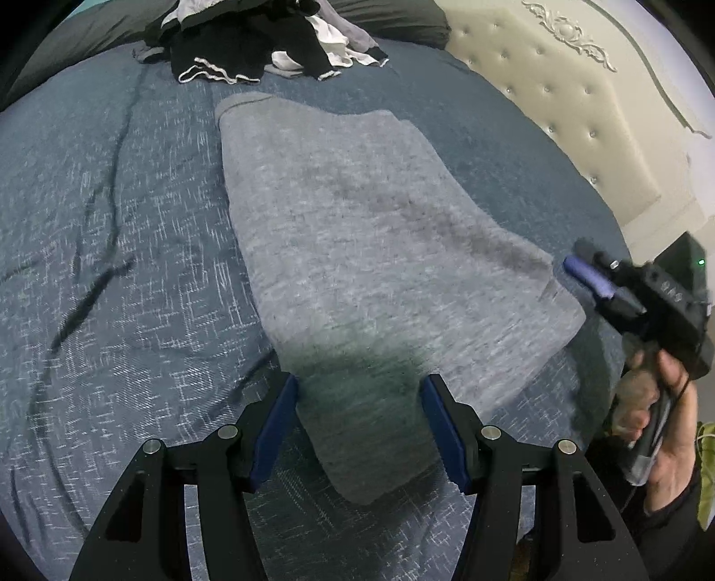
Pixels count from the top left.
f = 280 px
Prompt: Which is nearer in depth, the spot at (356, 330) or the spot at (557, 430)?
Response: the spot at (356, 330)

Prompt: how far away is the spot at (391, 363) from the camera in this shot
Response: 13.8 cm

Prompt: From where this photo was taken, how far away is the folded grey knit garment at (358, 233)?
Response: 17.9 cm

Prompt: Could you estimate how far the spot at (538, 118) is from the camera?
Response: 56.7 cm

